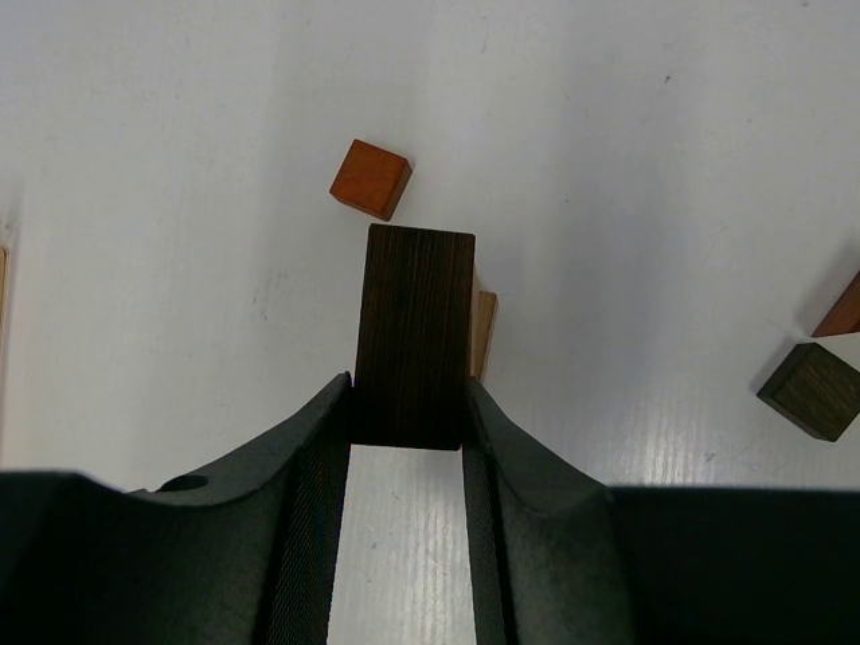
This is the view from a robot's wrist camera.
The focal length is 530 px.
**If the reddish-brown cube @ <371, 178> and the darker block @ <813, 389> exchange spots in this image, where does the reddish-brown cube @ <371, 178> sit relative to the darker block @ <813, 389>, left or right?**
right

**From the camera's view, the space between the reddish-brown cube @ <371, 178> and the darker block @ <813, 389> lies on which side of the reddish-brown cube @ <371, 178>, left or right?**
right

**Which of the reddish-brown cube @ <371, 178> or the darker block @ <813, 389> has the larger y coordinate if y increases downward in the image?**
the darker block

**Using top-left origin pixel coordinates, which of the darker block @ <813, 389> or the reddish-brown cube @ <371, 178> has the maximum vertical coordinate?**
the darker block

